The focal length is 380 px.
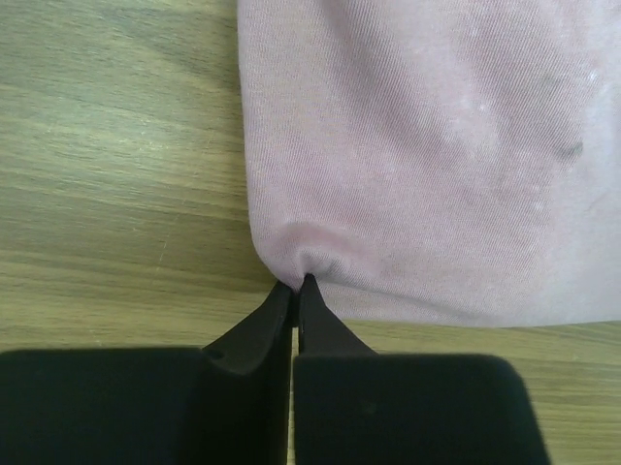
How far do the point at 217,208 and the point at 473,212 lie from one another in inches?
3.78

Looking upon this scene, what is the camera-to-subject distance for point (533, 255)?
0.156 metres

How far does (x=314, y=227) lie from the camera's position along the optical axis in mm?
138

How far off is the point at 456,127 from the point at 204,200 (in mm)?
89

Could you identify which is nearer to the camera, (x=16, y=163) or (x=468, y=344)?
(x=16, y=163)

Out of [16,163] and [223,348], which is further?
[16,163]

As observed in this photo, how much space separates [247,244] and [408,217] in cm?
6.1

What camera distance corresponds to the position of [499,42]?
0.116 metres

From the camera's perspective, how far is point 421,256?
0.491 feet

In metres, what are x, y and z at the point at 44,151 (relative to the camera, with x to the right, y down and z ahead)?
(-0.083, -0.027, 0.115)

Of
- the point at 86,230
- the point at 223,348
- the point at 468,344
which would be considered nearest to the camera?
the point at 223,348

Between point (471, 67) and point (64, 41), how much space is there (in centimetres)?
11.9

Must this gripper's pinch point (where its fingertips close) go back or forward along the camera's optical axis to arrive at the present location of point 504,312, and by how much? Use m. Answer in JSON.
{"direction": "forward", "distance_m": 0.019}

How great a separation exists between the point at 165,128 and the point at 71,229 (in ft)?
0.162

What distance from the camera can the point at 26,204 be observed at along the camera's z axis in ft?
0.401

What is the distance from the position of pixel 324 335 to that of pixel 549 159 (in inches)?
4.36

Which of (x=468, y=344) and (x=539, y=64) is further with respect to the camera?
(x=468, y=344)

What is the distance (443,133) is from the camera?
0.417 feet

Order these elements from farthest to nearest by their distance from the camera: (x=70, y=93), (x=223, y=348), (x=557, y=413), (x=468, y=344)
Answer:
1. (x=557, y=413)
2. (x=468, y=344)
3. (x=70, y=93)
4. (x=223, y=348)

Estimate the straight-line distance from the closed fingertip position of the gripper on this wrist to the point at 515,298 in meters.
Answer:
0.096

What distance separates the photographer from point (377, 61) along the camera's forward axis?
0.372 feet

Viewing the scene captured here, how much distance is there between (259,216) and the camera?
13.2 cm

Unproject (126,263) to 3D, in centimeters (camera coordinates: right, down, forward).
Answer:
(-6.8, 0.9, 13.8)

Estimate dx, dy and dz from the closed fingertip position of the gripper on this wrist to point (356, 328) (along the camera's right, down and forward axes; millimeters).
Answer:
(26, 26, 25)

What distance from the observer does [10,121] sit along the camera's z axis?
0.110 meters

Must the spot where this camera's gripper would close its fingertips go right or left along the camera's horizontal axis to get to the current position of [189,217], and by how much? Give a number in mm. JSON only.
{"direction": "left", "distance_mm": 37}

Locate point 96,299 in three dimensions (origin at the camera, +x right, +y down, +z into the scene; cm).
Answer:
(-8.3, 2.4, 14.4)
